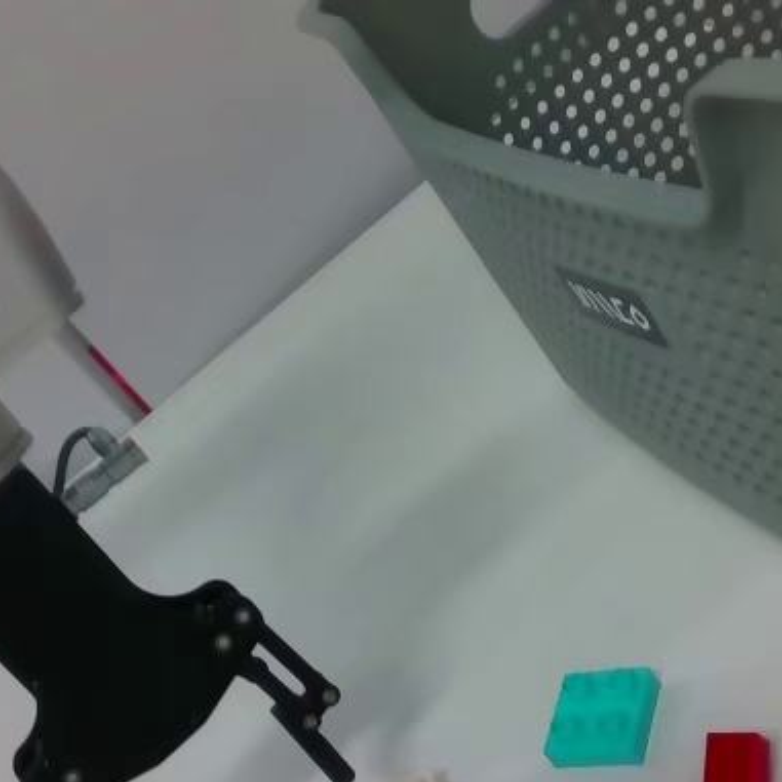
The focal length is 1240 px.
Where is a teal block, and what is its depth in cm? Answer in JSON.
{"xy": [602, 723], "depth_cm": 38.6}
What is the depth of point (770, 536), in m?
0.41
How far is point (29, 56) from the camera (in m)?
0.72
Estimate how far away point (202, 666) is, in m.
0.38
